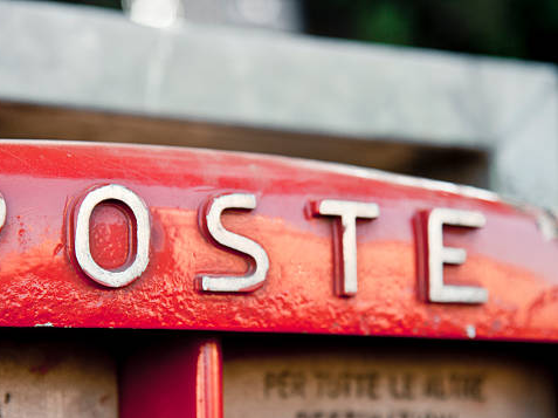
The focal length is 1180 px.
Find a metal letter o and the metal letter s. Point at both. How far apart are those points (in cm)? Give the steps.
Metal letter o: at (85, 235), depth ~ 55.1 cm
Metal letter s: at (234, 245), depth ~ 57.3 cm
Difference in the image plane ~ 7.0 cm
Depth difference = 57.3 - 55.1 = 2.2 cm
Total distance = sqrt(difference in the image plane**2 + depth difference**2) = sqrt(7.0**2 + 2.2**2) = 7.3 cm
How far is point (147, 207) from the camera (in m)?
0.566
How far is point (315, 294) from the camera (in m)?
0.590
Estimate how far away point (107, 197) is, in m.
0.557
